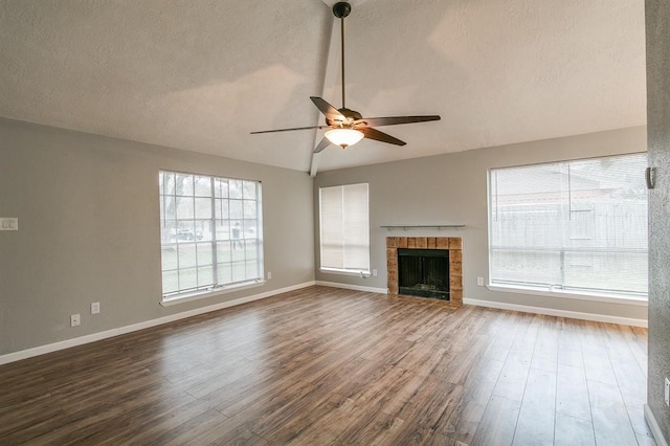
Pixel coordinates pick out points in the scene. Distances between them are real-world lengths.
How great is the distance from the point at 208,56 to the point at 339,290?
442cm

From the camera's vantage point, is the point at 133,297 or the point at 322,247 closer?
the point at 133,297

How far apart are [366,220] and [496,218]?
7.40ft

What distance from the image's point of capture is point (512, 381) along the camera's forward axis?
2512 mm

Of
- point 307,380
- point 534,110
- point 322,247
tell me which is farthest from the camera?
point 322,247

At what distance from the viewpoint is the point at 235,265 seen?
518cm

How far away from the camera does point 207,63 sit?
320cm

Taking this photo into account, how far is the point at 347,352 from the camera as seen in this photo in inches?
124

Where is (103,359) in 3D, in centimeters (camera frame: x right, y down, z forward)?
(-235, 139, 305)

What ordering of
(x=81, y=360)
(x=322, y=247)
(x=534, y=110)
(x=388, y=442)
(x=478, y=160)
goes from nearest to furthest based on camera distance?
(x=388, y=442)
(x=81, y=360)
(x=534, y=110)
(x=478, y=160)
(x=322, y=247)

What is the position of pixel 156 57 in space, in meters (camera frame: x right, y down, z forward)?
(-1.76, -1.64, 2.97)

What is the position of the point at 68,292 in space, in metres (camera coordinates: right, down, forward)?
(-3.00, 0.78, 3.39)

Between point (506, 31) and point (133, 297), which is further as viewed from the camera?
point (133, 297)

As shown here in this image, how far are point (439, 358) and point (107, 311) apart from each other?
3.87 m

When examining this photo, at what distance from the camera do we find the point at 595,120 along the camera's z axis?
3777mm

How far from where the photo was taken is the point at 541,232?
436 centimetres

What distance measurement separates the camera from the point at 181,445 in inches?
71.7

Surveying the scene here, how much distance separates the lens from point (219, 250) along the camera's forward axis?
4949 millimetres

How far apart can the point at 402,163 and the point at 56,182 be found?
15.9 ft

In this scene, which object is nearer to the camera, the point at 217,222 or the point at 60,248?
the point at 60,248

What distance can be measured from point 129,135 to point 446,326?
4.72m

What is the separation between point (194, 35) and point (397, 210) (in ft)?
13.0

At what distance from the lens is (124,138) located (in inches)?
151
